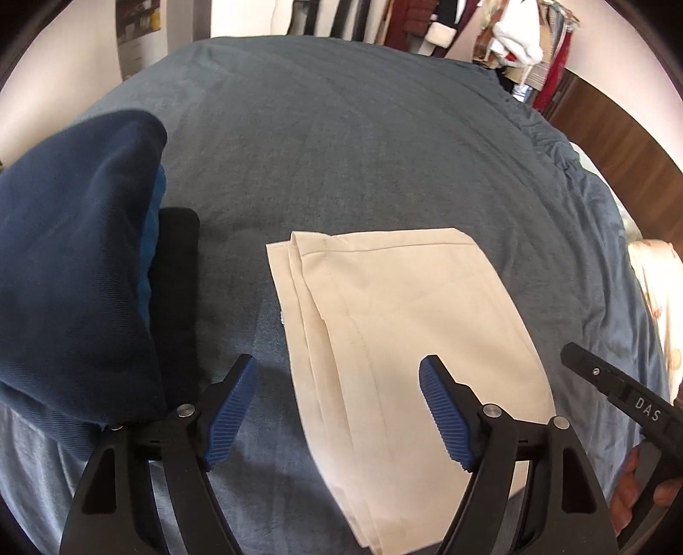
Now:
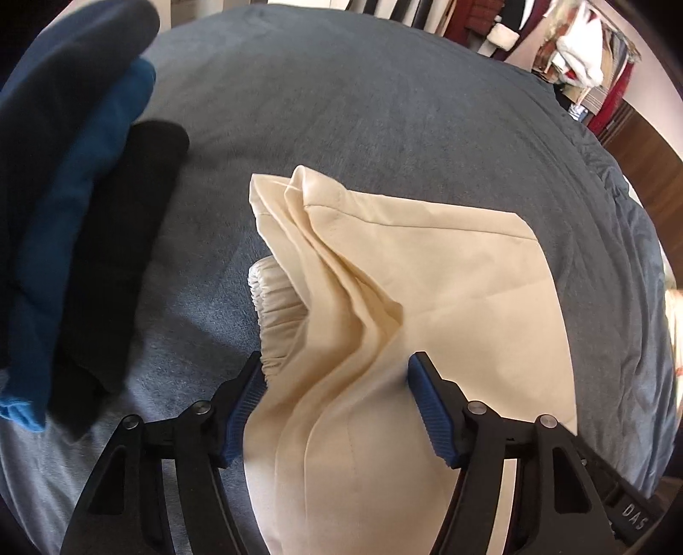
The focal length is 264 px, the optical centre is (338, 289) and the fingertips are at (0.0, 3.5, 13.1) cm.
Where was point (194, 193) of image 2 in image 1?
[218, 264]
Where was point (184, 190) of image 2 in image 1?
[208, 262]
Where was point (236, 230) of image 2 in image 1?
[258, 287]
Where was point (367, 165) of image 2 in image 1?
[339, 218]
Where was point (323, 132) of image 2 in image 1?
[301, 194]
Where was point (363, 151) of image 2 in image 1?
[334, 205]
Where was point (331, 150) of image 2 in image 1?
[311, 212]
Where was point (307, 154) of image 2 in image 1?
[294, 219]
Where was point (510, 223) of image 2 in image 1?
[452, 235]
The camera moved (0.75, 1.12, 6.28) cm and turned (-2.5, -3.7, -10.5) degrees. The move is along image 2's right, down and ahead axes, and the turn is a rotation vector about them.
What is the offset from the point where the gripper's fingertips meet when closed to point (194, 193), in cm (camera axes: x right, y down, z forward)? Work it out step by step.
Match in image 1: (218, 264)
Lens distortion: too large to triangulate
Depth by eye ≈ 12.4 cm
Right of the camera ≈ -8.0 cm
Down from the camera ≈ -5.4 cm
From the fingertips = (right, down, depth) − fingertips = (-8.0, -5.4, 12.4) − (0.0, 3.5, 13.1) = (-8.0, -8.9, -0.7) cm
Between the fingers? no
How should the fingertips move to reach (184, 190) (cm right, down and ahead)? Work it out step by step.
Match in image 1: (208, 262)
Lens distortion: too large to triangulate
Depth by eye ≈ 12.4 cm
Right of the camera ≈ -8.8 cm
Down from the camera ≈ -5.7 cm
From the fingertips = (right, down, depth) − fingertips = (-8.8, -5.7, 12.4) − (0.0, 3.5, 13.1) = (-8.8, -9.2, -0.7) cm
Between the fingers? no
